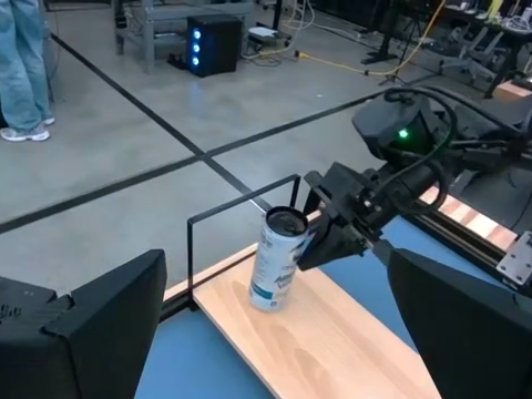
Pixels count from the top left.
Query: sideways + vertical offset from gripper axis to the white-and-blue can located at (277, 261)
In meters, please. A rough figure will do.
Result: right: 0.03 m / down: 0.17 m
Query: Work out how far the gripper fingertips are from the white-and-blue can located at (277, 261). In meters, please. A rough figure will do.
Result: 0.36 m
